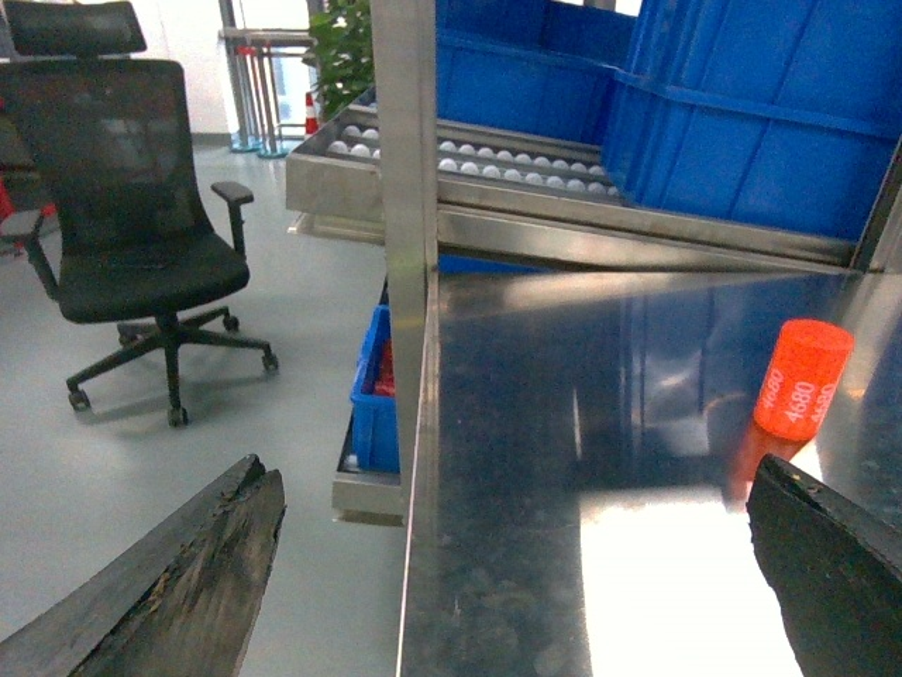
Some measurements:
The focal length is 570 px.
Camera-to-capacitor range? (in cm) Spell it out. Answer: Forty-one centimetres.
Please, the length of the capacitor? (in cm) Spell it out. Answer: Nine centimetres.
